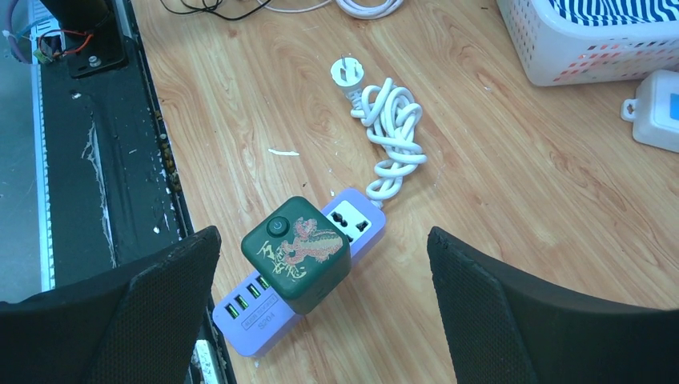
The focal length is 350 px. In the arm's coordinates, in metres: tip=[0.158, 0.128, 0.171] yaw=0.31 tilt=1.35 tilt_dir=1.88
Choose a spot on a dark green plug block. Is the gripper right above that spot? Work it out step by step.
Dark green plug block: pixel (295, 247)
Where the gripper would land: (330, 281)
Offset right in the image ≈ -0.021 m
Offset up in the image ≈ 0.018 m
Image right, in the arm's axes = (cos(yaw), sin(yaw)) = (cos(0.31), sin(0.31)) = (0.952, 0.305)
Image up, in the arm's axes = (-sin(yaw), cos(yaw)) = (-0.305, 0.952)
Move = offset right · image right + offset up · image up = -0.021 · (0.952, 0.305) + 0.018 · (-0.305, 0.952) = (-0.025, 0.011) m
New position = tip + move = (0.158, 0.128) + (-0.025, 0.011) = (0.133, 0.139) m
Length of the move = √((-0.025)² + 0.011²) = 0.027 m
Lined up (within 0.02 m)? 0.027 ≥ 0.02, so no
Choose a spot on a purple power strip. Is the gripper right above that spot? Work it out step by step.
Purple power strip: pixel (263, 323)
Where the gripper would land: (330, 281)
Offset right in the image ≈ -0.053 m
Offset up in the image ≈ -0.021 m
Image right, in the arm's axes = (cos(yaw), sin(yaw)) = (cos(0.31), sin(0.31)) = (0.952, 0.305)
Image up, in the arm's axes = (-sin(yaw), cos(yaw)) = (-0.305, 0.952)
Move = offset right · image right + offset up · image up = -0.053 · (0.952, 0.305) + (-0.021) · (-0.305, 0.952) = (-0.044, -0.036) m
New position = tip + move = (0.158, 0.128) + (-0.044, -0.036) = (0.114, 0.092) m
Length of the move = √((-0.044)² + (-0.036)²) = 0.057 m
Lined up (within 0.02 m)? 0.057 ≥ 0.02, so no
